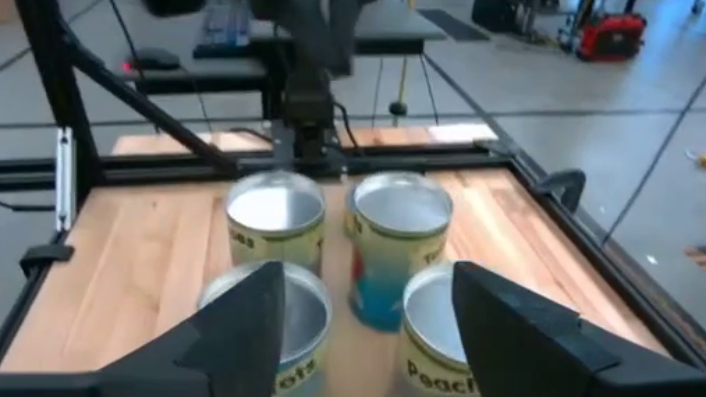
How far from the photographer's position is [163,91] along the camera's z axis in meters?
0.98

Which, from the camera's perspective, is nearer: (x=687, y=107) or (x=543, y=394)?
(x=543, y=394)

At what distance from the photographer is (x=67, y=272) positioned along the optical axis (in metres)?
0.56

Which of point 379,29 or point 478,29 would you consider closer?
point 379,29

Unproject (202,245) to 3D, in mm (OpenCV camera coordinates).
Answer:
(-208, 65, 617)

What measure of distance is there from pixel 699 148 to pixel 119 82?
3.41 meters

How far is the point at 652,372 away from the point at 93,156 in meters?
0.78

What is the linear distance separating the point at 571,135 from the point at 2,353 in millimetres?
3123

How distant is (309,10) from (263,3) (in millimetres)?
44

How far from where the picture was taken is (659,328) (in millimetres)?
532

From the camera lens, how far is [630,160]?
2743 millimetres

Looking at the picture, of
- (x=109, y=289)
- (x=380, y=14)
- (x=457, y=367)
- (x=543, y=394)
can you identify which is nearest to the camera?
(x=543, y=394)

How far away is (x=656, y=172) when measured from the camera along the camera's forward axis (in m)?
2.65

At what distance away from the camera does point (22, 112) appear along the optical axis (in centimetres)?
279.0

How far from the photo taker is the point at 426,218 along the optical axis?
299mm

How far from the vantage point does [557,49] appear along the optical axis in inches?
177.42

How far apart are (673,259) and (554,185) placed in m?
1.65

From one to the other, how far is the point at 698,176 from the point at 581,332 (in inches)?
125.72

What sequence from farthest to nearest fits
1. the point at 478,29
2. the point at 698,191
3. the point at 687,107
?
the point at 478,29 > the point at 687,107 > the point at 698,191

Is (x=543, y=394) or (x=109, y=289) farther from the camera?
(x=109, y=289)

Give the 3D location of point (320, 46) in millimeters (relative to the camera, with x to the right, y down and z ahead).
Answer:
(-15, -68, 204)

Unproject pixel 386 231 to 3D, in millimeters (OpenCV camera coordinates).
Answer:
(21, 21, 289)

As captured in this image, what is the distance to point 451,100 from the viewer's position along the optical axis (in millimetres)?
3317
